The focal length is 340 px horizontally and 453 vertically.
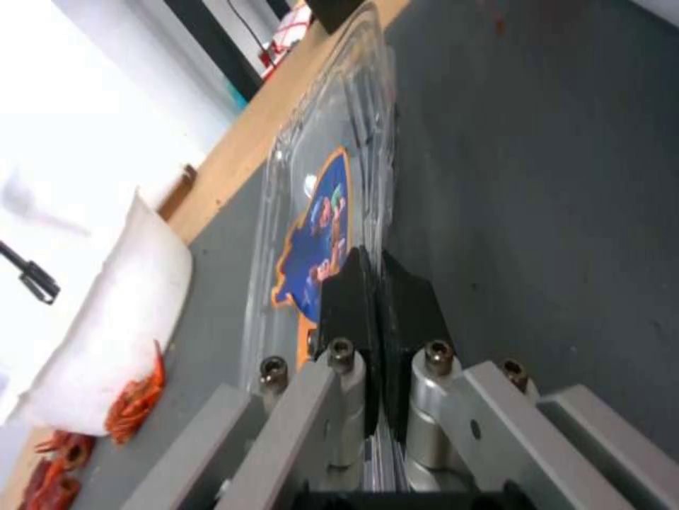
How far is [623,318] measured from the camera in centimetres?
10.9

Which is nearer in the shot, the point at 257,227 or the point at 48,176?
the point at 257,227

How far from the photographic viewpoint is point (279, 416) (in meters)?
0.069

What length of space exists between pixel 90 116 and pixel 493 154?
626 millimetres

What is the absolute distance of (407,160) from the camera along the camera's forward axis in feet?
0.722

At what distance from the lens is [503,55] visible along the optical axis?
20.1cm

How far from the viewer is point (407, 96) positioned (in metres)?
0.253

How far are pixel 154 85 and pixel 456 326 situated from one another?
671 millimetres

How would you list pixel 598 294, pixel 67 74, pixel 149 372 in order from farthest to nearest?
1. pixel 67 74
2. pixel 149 372
3. pixel 598 294

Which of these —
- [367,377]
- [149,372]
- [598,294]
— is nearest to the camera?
[367,377]

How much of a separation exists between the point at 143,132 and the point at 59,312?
0.258 meters

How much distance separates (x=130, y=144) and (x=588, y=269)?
0.665 m

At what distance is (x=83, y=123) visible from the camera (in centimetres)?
55.7

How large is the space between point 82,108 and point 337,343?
0.641m

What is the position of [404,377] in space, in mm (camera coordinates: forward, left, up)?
(92, -17, -24)

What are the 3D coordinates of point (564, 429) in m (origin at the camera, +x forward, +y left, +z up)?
(0.070, -0.045, -0.026)

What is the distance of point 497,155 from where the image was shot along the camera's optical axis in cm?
17.2

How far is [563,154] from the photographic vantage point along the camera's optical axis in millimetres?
147

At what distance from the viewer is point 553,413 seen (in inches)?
2.82

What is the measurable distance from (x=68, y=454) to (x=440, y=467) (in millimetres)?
452

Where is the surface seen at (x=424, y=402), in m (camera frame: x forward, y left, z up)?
(0.085, -0.021, -0.027)

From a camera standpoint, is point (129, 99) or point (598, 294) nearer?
point (598, 294)

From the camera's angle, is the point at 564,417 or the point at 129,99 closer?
the point at 564,417
